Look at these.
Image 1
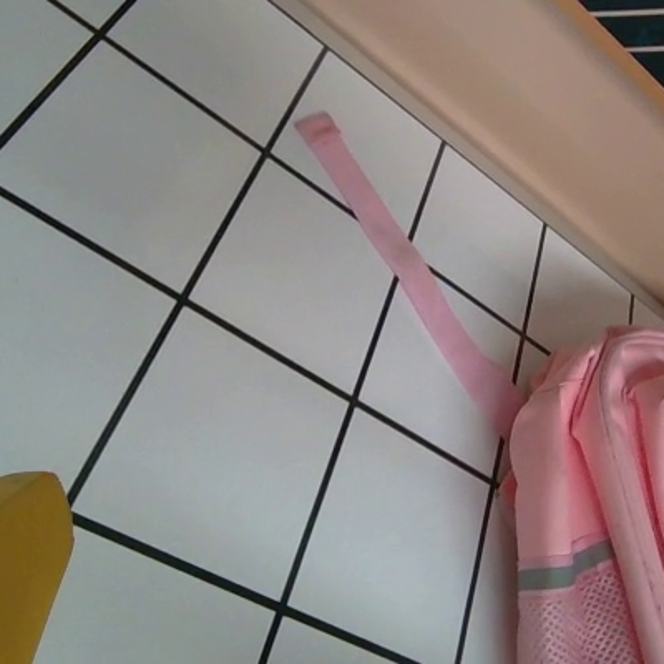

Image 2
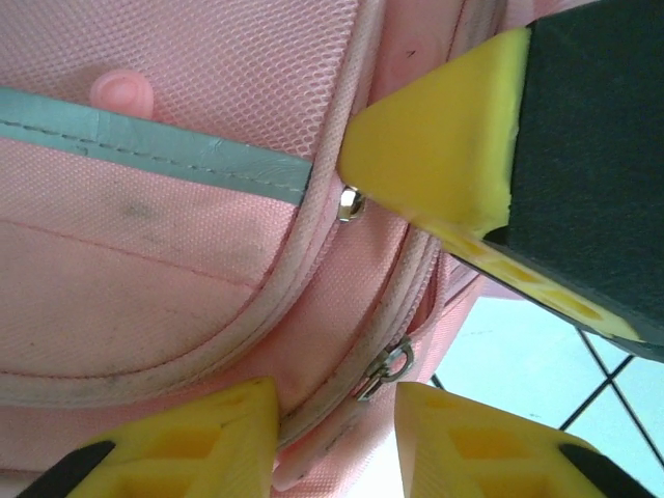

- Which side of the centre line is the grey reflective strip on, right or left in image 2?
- Left.
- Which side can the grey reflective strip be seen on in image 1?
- Right.
